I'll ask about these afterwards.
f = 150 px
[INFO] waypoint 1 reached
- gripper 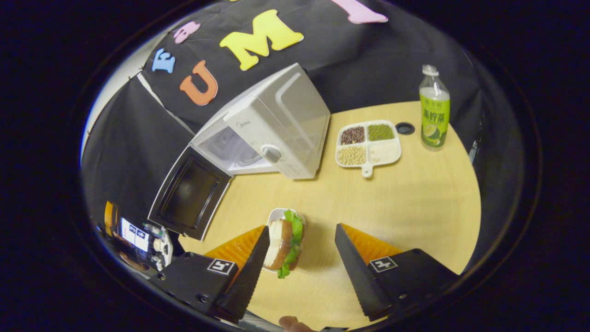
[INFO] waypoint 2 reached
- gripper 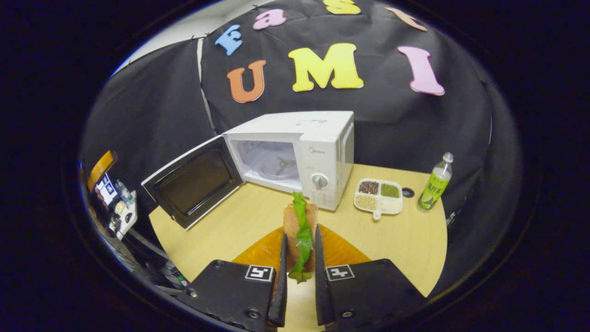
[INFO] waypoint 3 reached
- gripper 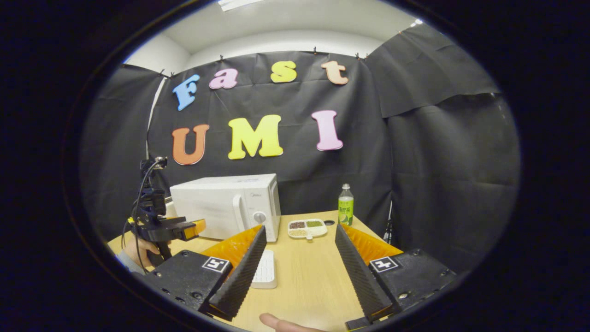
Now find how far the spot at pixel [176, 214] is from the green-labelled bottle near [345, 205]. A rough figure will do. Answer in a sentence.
I get 28 in.
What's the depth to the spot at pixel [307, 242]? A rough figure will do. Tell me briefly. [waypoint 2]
4 in from the camera.
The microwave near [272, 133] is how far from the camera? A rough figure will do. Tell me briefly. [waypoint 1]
9 in.
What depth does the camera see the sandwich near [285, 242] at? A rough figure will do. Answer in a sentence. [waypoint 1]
I'd estimate 6 in.
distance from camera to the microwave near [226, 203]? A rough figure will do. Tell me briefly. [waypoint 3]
Looks like 17 in.
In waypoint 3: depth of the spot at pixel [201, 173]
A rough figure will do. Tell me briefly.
Close to 33 in.
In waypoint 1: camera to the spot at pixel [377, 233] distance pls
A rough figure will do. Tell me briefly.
Maybe 8 in.
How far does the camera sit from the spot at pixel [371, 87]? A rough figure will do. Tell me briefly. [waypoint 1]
Close to 16 in.
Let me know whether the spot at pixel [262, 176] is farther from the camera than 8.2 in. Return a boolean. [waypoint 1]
true
